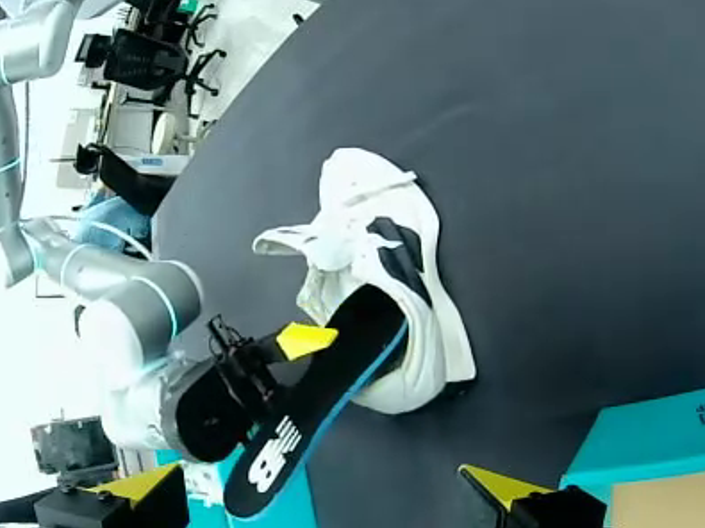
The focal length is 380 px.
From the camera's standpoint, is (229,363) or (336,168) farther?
(336,168)

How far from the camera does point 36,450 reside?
1.699 m

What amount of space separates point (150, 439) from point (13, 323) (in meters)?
3.043

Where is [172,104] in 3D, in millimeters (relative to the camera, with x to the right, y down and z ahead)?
(-1720, -1670, 3220)

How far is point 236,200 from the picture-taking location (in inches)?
26.78

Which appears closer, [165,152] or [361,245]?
[361,245]

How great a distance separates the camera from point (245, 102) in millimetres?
692

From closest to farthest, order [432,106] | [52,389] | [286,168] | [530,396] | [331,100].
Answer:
[530,396] → [432,106] → [331,100] → [286,168] → [52,389]

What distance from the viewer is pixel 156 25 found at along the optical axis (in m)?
2.833

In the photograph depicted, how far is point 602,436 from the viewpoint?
180 mm

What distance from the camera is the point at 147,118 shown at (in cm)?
369.9

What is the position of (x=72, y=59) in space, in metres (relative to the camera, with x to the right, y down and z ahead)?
(-3.236, -2.719, 3.146)

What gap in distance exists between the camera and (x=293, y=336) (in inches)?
11.05

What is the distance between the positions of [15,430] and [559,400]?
10.981 feet

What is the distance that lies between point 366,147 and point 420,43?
153mm

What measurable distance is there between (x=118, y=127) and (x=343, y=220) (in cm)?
424.0

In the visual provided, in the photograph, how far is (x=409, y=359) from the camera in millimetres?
296

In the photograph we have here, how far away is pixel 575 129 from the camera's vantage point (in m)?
0.278

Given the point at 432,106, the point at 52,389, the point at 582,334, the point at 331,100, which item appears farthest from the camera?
the point at 52,389

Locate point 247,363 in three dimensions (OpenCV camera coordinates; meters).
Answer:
(-0.088, 0.082, 0.298)

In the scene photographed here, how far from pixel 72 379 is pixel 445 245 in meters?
3.168

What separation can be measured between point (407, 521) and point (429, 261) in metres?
0.299

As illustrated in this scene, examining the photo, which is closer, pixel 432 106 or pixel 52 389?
pixel 432 106
